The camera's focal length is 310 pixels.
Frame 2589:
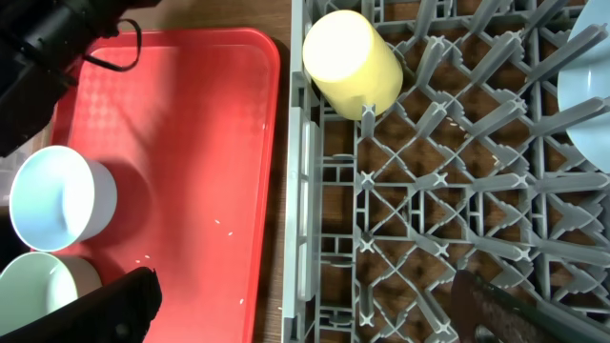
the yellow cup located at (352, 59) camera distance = 23.3 centimetres
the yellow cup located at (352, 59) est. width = 6.2 centimetres
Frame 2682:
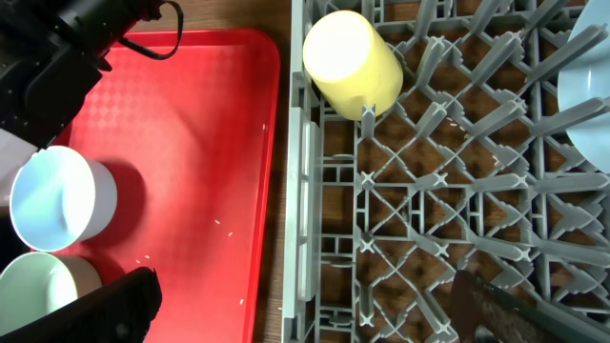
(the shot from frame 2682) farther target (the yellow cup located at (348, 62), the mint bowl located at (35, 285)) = the mint bowl
